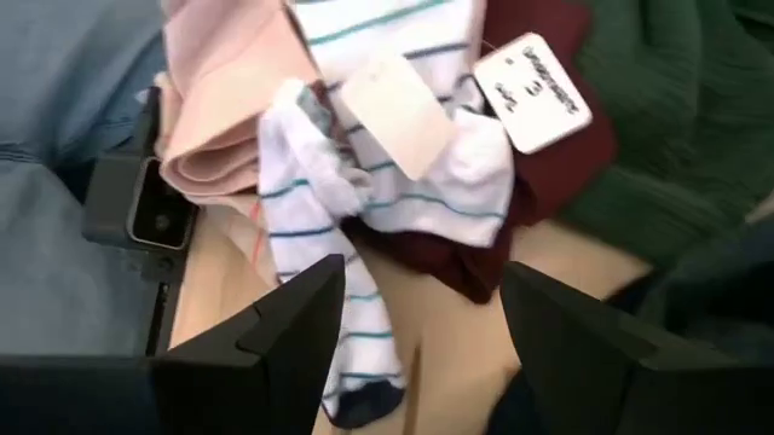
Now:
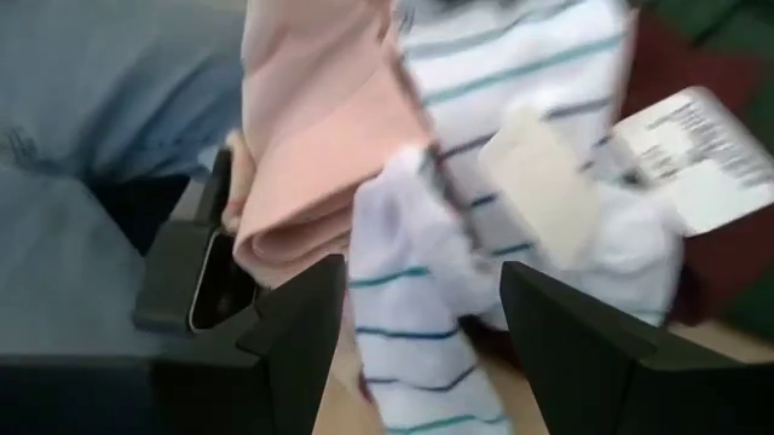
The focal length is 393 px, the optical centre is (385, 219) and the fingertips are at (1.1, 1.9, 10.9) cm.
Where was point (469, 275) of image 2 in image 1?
[342, 184]
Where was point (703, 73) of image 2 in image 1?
[541, 19]
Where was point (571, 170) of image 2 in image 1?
[426, 101]
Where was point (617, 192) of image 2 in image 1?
[467, 119]
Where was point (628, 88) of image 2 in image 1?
[483, 33]
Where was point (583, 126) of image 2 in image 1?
[443, 64]
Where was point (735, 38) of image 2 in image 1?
out of view
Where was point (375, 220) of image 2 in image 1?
[271, 144]
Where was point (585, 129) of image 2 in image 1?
[445, 67]
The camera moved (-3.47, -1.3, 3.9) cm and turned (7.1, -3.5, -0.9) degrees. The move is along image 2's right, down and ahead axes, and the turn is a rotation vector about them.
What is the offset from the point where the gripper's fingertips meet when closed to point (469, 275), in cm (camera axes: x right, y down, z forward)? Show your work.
Match in image 1: (342, 184)
Lens distortion: small
Corrected for the turn = (342, 184) rotated by (-7.1, 3.5, 0.9) degrees = (366, 232)
Parallax in x = 366 − 469 = -103 px
Pixels from centre = 366 − 385 = -19 px
Depth = (focal length × move right − pixels from centre × move ahead) ÷ parallax = (393 × (-3.47) − (-19) × 3.9) ÷ (-103) = (-1363.71 − (-74.1)) ÷ (-103) = -1289.61 ÷ (-103) = 12.5 cm
Right of the camera = (x − centre x) × depth ÷ focal length = (469 − 385) × 12.5 ÷ 393 = 2.7 cm
Down from the camera = (y − centre y) × depth ÷ focal length = (275 − 219) × 12.5 ÷ 393 = 1.8 cm
From the fingertips = (right, down, depth) − fingertips = (2.7, 1.8, 12.5) − (1.1, 1.9, 10.9) = (1.6, -0.1, 1.6) cm
Between the fingers? no
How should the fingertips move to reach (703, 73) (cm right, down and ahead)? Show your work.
Match in image 1: (541, 19)
Lens distortion: small
Corrected for the turn = (541, 19) rotated by (-7.1, 3.5, 0.9) degrees = (563, 75)
Parallax in x = 563 − 703 = -140 px
Pixels from centre = 563 − 385 = 178 px
Depth = (focal length × move right − pixels from centre × move ahead) ÷ parallax = (393 × (-3.47) − 178 × 3.9) ÷ (-140) = (-1363.71 − 694.2) ÷ (-140) = -2057.91 ÷ (-140) = 14.7 cm
Right of the camera ≈ 12.1 cm
Down from the camera ≈ -5.5 cm
From the fingertips = (right, down, depth) − fingertips = (12.1, -5.5, 14.7) − (1.1, 1.9, 10.9) = (11.0, -7.4, 3.8) cm
Between the fingers? no
